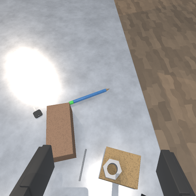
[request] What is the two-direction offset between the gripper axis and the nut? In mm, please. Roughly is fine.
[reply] right 24, down 188
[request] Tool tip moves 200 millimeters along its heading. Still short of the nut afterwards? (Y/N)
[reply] N
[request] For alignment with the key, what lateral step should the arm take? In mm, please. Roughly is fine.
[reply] left 223
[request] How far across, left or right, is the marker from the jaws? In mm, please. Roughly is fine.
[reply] left 68
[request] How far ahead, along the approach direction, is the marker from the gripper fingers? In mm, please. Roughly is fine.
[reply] 342
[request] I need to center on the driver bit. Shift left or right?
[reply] left
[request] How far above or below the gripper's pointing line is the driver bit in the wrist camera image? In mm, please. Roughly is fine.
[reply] down 221
